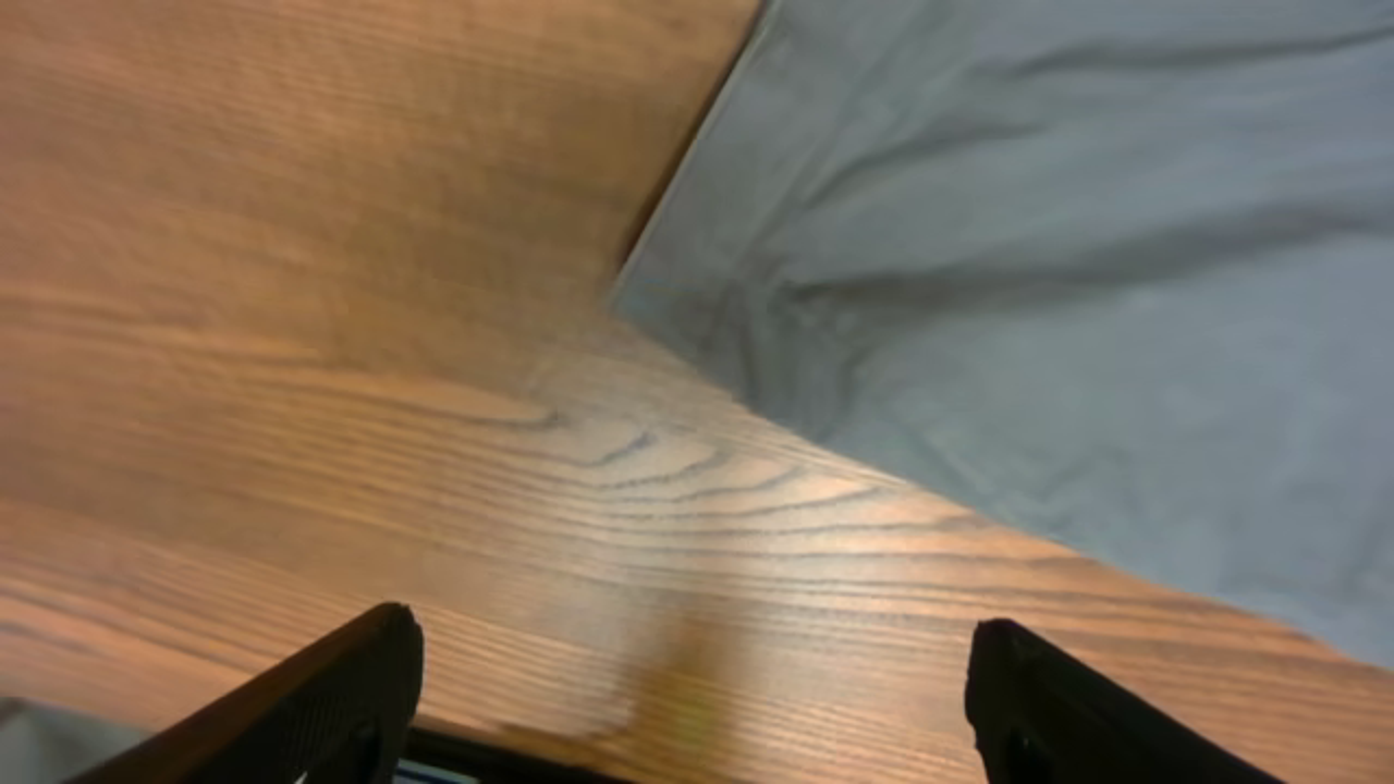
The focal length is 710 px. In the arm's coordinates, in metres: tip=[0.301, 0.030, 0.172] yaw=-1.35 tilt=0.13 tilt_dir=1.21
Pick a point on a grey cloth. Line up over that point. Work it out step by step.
Grey cloth: at (1013, 253)
Where the gripper would land: (752, 305)
Error right in the image: about 0.089 m
Error up in the image: about 0.023 m
Image right, in the arm's axes = (cos(yaw), sin(yaw)) = (cos(-1.35), sin(-1.35)) = (0.219, -0.976)
Image up, in the arm's axes = (-sin(yaw), cos(yaw)) = (0.976, 0.219)
Move = error right * image right + error up * image up = 0.089 * (0.219, -0.976) + 0.023 * (0.976, 0.219) = (0.042, -0.082) m
New position = tip + move = (0.301, 0.030) + (0.042, -0.082) = (0.343, -0.052) m
Length of the move = sqrt(0.042^2 + (-0.082)^2) = 0.092 m
Lined up to begin with (within 0.02 m)? 0.092 >= 0.02, so no
